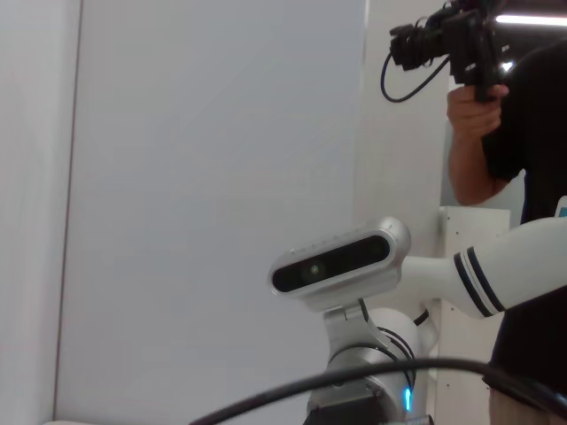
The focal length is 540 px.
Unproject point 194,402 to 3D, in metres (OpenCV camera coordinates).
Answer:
(-0.111, 0.252, 0.727)

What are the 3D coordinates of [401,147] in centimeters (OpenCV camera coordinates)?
(35.1, -19.1, 152.7)

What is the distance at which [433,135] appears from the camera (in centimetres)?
151.3

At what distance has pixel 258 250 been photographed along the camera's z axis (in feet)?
2.364

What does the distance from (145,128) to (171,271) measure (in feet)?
0.645

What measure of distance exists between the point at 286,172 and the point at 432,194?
921mm

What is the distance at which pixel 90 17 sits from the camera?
73.8 centimetres

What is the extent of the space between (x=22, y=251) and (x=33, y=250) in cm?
2.5

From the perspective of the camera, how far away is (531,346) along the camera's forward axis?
2.937 feet

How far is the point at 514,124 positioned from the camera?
877 mm

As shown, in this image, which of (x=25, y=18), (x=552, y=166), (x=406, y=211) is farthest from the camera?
(x=406, y=211)

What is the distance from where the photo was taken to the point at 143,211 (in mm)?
733

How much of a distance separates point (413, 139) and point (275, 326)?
95.9 centimetres

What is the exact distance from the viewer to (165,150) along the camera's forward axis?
0.731 m

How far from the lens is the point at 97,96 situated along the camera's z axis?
737 millimetres

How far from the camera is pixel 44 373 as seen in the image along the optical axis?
0.711m

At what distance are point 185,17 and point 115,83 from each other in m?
0.130

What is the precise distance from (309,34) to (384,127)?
0.855 metres

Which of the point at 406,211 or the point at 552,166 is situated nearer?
the point at 552,166

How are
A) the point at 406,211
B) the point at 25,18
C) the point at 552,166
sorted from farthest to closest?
the point at 406,211 > the point at 552,166 > the point at 25,18

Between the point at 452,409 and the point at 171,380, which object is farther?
the point at 452,409

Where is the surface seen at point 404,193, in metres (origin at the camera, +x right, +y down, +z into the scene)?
(0.361, -0.061, 1.540)
